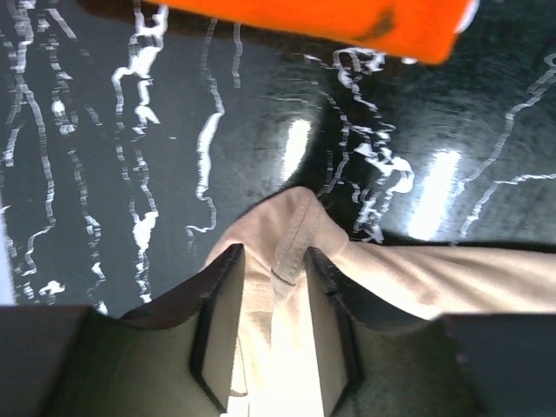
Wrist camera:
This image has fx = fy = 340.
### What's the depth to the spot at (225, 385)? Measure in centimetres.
10.8

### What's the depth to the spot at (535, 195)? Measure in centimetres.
14.7

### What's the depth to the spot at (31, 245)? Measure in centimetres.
23.5

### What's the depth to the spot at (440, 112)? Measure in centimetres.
14.6

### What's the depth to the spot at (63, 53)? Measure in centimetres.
18.0

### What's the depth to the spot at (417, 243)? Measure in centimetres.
16.7

